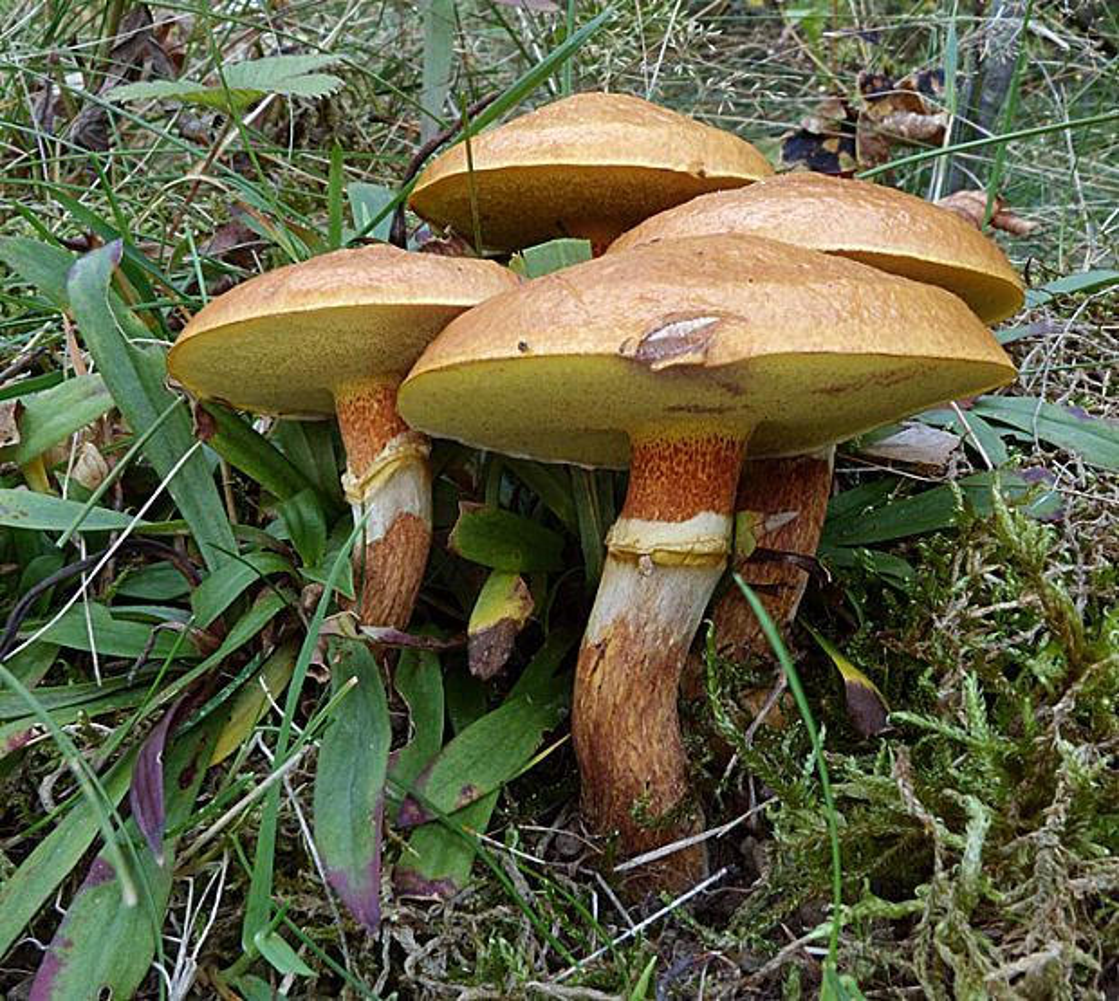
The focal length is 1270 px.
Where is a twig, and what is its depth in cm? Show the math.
Location: (643, 924)
Opposite edges: (549, 982), (730, 868)
Apparent size = √((730 − 549)² + (982 − 868)²) = 214 px
Actual size ≈ 3.4 cm
Distance from the camera = focal length × actual size / apparent size = 1270 × 3.4 / 214 = 20.2 cm
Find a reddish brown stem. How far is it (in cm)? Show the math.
Location: (652, 646)
Opposite edges: (641, 888), (677, 437)
Apparent size = √((677 − 641)² + (888 − 437)²) = 452 px
Actual size ≈ 7.9 cm
Distance from the camera = focal length × actual size / apparent size = 1270 × 7.9 / 452 = 22.2 cm
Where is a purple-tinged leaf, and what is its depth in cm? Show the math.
Location: (354, 783)
Opposite edges: (354, 642), (369, 931)
Apparent size = √((369 − 354)² + (931 − 642)²) = 289 px
Actual size ≈ 4.8 cm
Distance from the camera = focal length × actual size / apparent size = 1270 × 4.8 / 289 = 21.1 cm
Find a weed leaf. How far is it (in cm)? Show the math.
Location: (148, 401)
Opposite edges: (80, 260), (224, 560)
Apparent size = √((224 − 80)² + (560 − 260)²) = 333 px
Actual size ≈ 6.3 cm
Distance from the camera = focal length × actual size / apparent size = 1270 × 6.3 / 333 = 24.0 cm
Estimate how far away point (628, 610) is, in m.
0.22
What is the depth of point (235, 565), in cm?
23.7
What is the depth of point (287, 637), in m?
0.24
